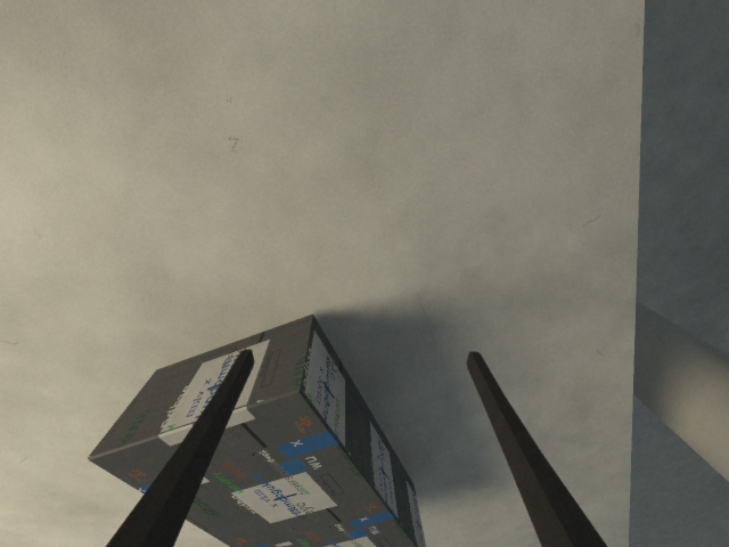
[request] When you look at this picture and think about how far things are from the camera, which would you say is nearer, pixel [500, 131] or pixel [366, 417]?
[reply] pixel [500, 131]
[request] Estimate the camera's range to the box at [273, 448]. (Unit: millimetres) Just the number.
[reply] 117
[request] Which sits in front relative to the camera, pixel [551, 435] or pixel [390, 290]?
[reply] pixel [390, 290]
[request] Looking at this photo, what's the depth of pixel [75, 294], in millimetres? Just the number.
[reply] 131
[request] Is pixel [56, 476] located more distant from the camera compared to pixel [30, 192]? Yes or no?
[reply] Yes.
